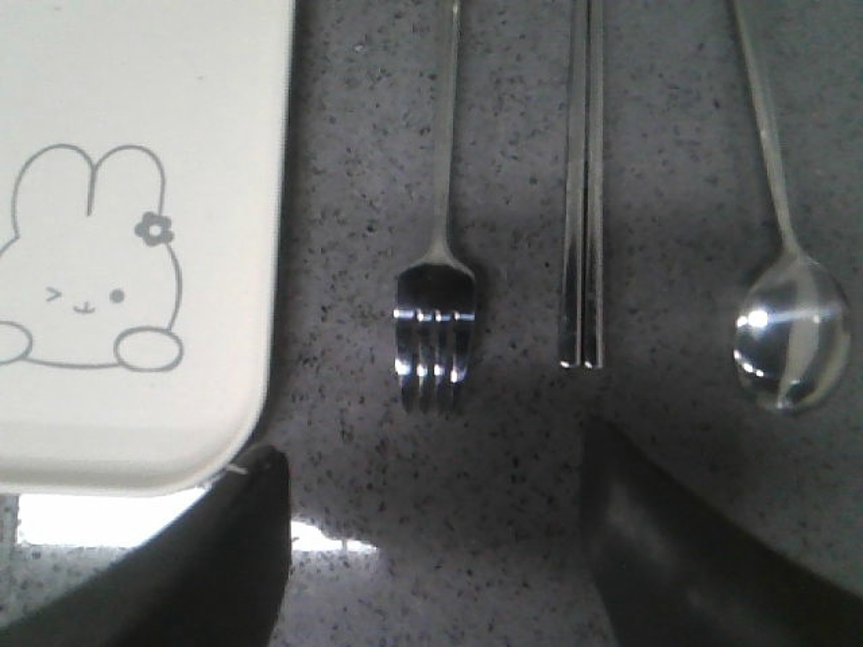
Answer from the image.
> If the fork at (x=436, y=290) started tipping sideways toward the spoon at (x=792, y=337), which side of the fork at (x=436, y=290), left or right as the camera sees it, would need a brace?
right
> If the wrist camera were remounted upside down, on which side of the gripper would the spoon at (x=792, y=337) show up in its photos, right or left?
left
